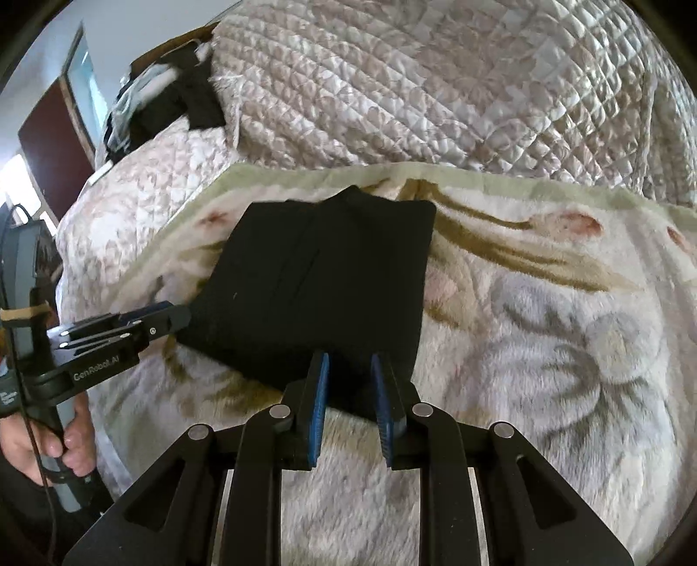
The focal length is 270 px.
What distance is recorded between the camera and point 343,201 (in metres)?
0.25

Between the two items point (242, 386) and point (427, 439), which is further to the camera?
point (242, 386)

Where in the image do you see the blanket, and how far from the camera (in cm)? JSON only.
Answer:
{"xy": [566, 327], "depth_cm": 14.3}

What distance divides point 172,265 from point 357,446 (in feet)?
1.07

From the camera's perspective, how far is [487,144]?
312 mm

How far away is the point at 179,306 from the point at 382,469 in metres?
0.18

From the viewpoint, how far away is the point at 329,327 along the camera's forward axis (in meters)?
0.16

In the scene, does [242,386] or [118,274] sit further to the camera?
[118,274]

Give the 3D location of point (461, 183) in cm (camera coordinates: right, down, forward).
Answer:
(14.7, -14.0, 30.2)

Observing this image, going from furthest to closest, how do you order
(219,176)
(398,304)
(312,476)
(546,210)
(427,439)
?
(219,176) → (546,210) → (398,304) → (312,476) → (427,439)

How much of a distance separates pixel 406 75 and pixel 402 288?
1.199 ft

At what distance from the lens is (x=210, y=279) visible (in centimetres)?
22.5

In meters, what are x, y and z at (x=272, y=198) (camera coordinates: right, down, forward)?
(-0.115, -0.144, 0.386)

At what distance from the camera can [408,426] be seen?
0.07 meters

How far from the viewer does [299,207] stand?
10.16 inches

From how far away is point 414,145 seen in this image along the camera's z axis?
1.198 feet

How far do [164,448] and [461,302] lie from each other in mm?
253

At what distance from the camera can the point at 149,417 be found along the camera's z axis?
16.1cm
